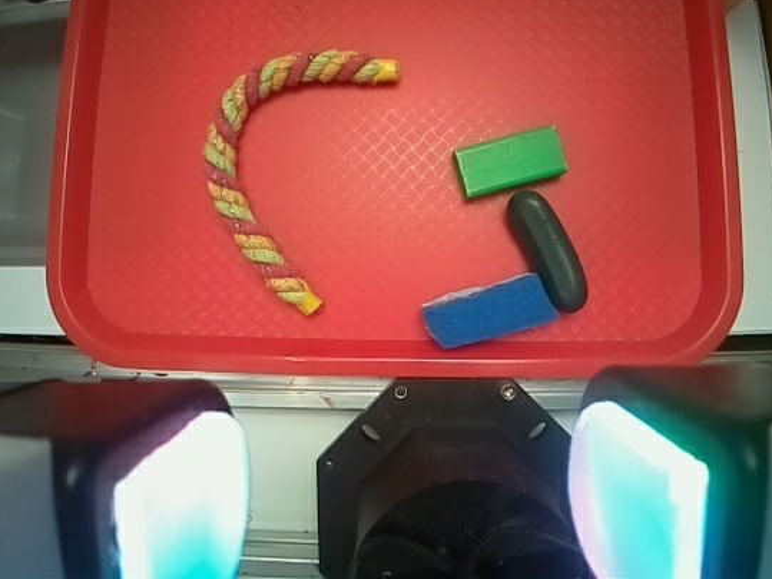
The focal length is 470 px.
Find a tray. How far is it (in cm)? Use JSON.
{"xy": [383, 336], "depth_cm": 27.7}
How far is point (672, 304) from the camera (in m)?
0.272
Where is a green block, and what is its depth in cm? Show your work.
Location: (510, 162)
Opposite edges: (458, 176), (562, 149)
Apparent size = sqrt((562 - 458)**2 + (176 - 149)**2) = 107 px
Physical size ~ 6.2 cm
Depth = focal length * physical size / apparent size = 470 * 6.2 / 107 = 27.2 cm
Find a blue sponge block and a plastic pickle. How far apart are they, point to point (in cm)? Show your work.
Blue sponge block: pixel (487, 310), depth ~ 25.5 cm
Plastic pickle: pixel (549, 250), depth ~ 25.2 cm
Difference across the image ~ 4.6 cm
Depth difference = 25.5 - 25.2 = 0.3 cm
Distance = sqrt(difference across the image**2 + depth difference**2) = sqrt(4.6**2 + 0.3**2) = 4.6 cm
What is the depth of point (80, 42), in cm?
28.8
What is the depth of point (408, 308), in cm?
27.8
